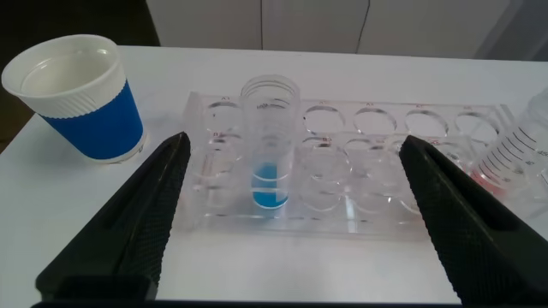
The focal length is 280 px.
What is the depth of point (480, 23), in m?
0.787
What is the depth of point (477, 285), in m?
0.074
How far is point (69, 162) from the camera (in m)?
0.259
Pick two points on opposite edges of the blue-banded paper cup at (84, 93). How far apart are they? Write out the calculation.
Real span ~ 7.6 cm
Edge pixels: (55, 129), (119, 53)
Apparent span = sqrt((119 - 55)**2 + (129 - 53)**2) = 99 px
